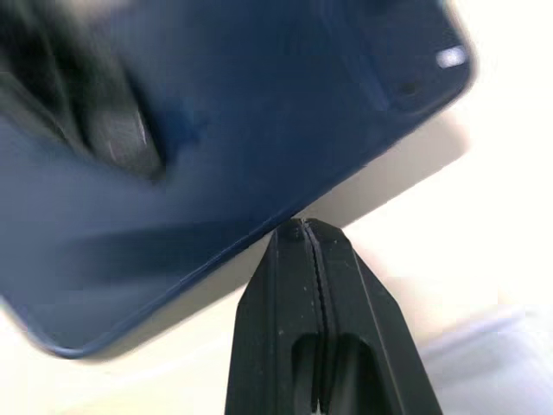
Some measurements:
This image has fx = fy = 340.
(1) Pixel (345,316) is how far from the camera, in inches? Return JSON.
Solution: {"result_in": 2.4}
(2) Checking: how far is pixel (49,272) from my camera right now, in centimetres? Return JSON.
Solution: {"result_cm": 9.6}
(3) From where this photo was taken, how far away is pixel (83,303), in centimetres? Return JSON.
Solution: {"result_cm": 9.5}
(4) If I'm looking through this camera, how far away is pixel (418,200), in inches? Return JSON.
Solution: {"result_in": 5.3}
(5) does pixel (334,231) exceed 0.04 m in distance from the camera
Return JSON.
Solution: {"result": true}
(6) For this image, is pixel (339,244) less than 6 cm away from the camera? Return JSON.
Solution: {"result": false}
